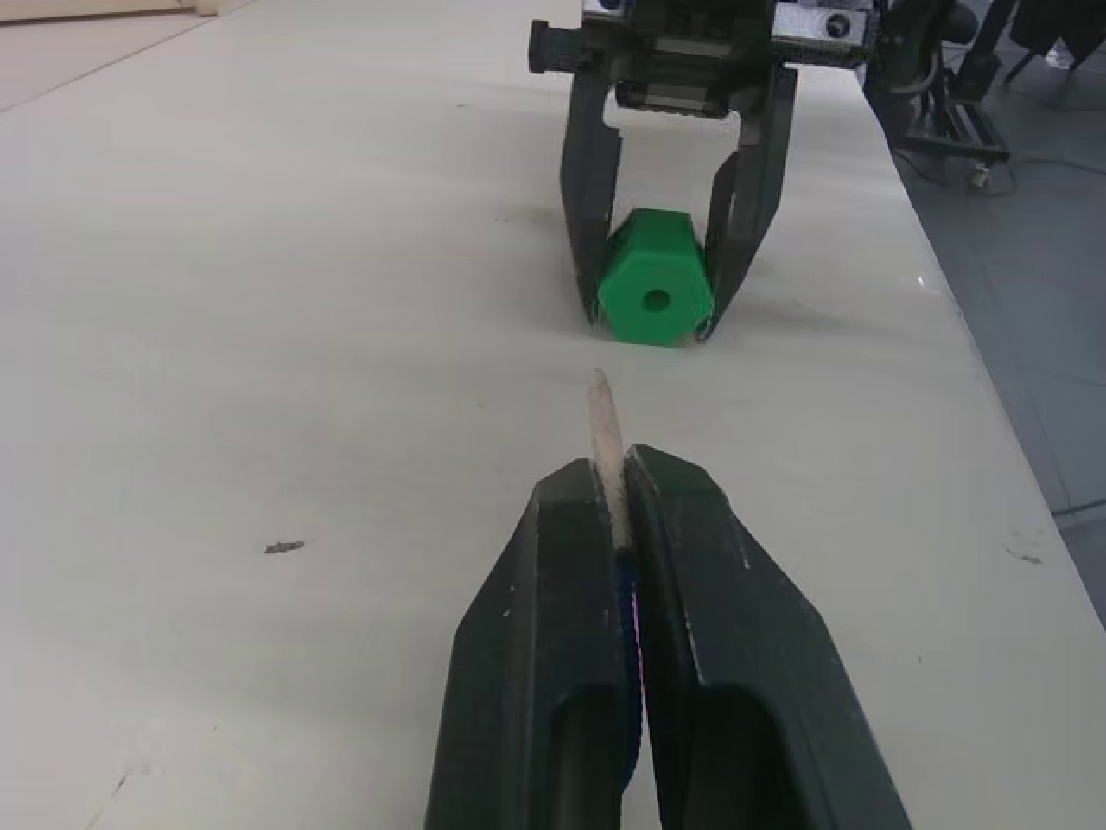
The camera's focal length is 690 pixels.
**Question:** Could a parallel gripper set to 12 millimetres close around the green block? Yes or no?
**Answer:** No

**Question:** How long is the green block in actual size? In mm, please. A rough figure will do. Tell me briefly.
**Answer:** The length of the green block is about 40 millimetres.

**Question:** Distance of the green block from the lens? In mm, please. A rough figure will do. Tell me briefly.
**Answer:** The camera sees the green block at a depth of 179 millimetres.

